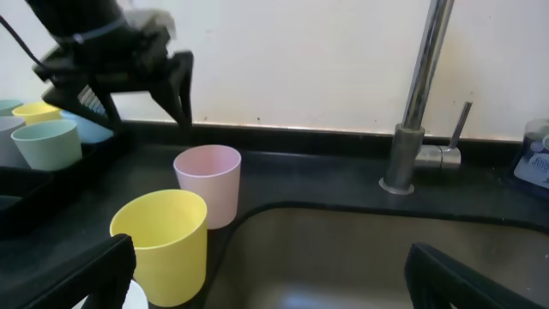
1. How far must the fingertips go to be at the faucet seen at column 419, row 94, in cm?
Approx. 31.6 cm
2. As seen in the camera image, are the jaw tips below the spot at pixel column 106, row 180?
Yes
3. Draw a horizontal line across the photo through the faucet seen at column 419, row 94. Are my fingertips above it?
No
